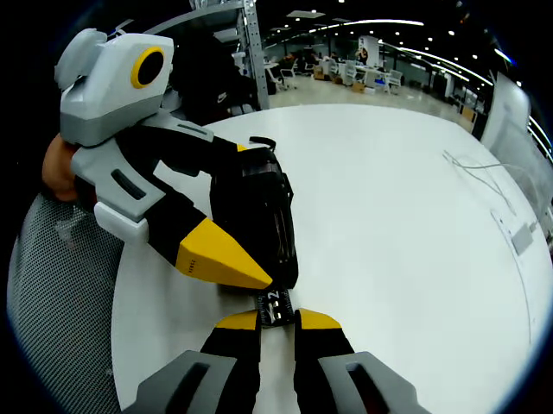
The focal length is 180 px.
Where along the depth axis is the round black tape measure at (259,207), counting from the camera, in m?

0.094 m.

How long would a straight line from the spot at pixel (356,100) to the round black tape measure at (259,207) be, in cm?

335.1 cm.

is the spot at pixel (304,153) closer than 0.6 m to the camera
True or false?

True.

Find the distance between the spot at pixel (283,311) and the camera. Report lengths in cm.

10.7 cm.

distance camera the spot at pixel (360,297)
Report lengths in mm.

122 mm.

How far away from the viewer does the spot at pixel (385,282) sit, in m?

0.124 m.

